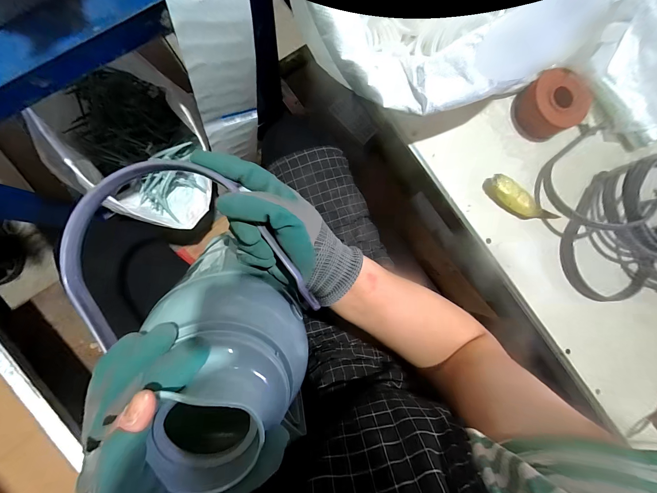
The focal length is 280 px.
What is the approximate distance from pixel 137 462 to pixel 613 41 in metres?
0.732

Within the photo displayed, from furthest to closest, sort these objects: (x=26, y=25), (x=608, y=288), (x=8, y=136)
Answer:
(x=8, y=136) > (x=608, y=288) > (x=26, y=25)

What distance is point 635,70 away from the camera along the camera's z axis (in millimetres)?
495

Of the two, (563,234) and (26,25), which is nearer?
(26,25)

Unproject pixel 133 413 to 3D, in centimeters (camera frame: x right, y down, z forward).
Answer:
(-9.2, 7.9, 13.1)

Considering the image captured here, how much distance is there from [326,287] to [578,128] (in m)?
0.589

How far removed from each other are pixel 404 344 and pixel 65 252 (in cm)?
33.8

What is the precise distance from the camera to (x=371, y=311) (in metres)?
0.295

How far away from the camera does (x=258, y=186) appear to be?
0.268 meters

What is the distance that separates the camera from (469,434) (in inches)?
8.41

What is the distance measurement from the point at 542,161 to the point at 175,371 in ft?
2.023

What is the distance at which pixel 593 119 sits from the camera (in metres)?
0.512

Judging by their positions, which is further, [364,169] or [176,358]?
[364,169]

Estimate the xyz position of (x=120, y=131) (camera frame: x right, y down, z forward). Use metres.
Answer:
(-0.573, -0.318, 0.761)

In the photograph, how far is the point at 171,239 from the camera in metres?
0.879

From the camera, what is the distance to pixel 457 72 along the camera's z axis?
35.1 cm

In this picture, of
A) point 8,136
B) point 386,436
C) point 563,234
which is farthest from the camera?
point 8,136

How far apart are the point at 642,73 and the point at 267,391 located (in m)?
0.820

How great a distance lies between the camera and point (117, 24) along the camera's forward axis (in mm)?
360

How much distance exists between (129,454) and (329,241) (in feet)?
0.606

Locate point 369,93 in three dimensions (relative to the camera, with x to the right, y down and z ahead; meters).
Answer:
(0.051, -0.193, 0.349)

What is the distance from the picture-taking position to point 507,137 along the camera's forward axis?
19.35 inches
